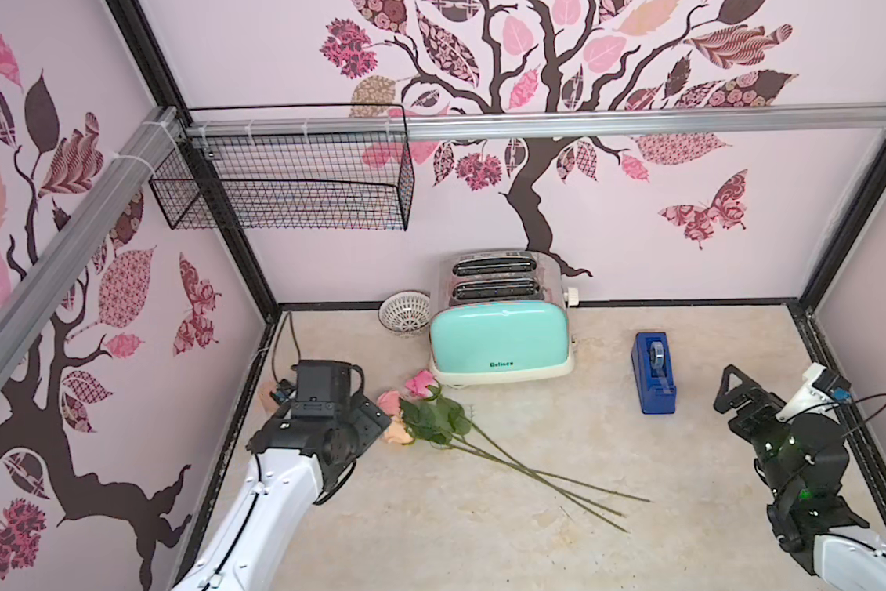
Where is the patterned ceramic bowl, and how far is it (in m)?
(403, 311), 1.190 m
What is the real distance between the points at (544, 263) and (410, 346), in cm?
32.4
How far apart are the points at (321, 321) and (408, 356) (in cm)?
22.7
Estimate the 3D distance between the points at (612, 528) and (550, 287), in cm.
42.9
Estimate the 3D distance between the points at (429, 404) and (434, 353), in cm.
9.8
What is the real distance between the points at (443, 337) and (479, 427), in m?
0.177
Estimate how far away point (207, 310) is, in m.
1.042
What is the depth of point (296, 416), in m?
0.648
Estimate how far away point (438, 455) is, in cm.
99.8
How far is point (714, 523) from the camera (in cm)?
92.2
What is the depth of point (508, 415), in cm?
104.7
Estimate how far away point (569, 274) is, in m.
1.228
